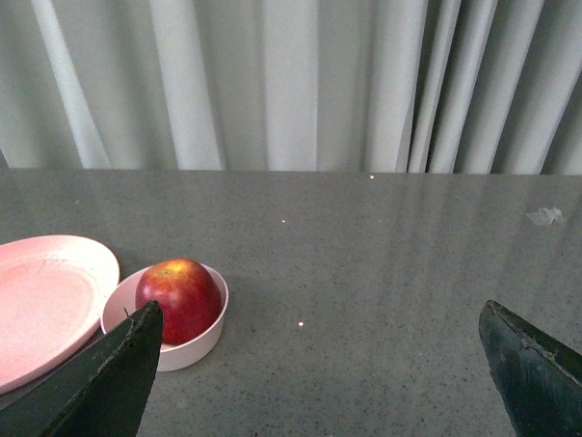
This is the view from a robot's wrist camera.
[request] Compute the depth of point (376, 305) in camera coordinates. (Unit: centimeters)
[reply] 42.5 centimeters
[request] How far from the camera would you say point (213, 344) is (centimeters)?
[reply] 36.9 centimeters
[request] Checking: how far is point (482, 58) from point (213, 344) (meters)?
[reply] 0.566 meters
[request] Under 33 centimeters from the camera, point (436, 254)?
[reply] no
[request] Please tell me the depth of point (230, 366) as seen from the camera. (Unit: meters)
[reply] 0.357 meters
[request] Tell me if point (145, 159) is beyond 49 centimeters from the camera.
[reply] yes
